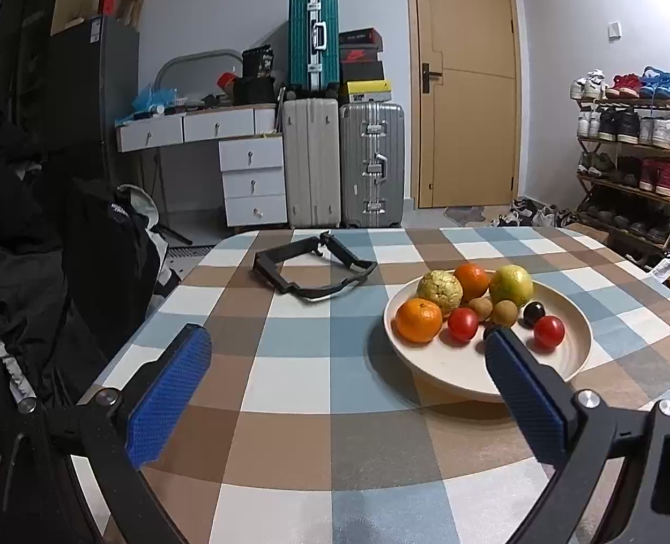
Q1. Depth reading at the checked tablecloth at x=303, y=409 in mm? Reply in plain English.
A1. Maybe 229 mm.

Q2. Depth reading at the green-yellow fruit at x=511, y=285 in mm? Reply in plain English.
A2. Maybe 297 mm.

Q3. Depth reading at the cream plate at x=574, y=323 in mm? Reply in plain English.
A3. Maybe 259 mm.

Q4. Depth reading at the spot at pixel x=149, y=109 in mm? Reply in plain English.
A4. Maybe 1577 mm.

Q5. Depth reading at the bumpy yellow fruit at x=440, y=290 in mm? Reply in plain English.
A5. Maybe 300 mm.

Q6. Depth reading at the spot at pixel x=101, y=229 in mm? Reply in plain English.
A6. Maybe 568 mm.

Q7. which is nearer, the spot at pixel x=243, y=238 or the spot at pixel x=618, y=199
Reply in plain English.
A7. I'd say the spot at pixel x=243, y=238.

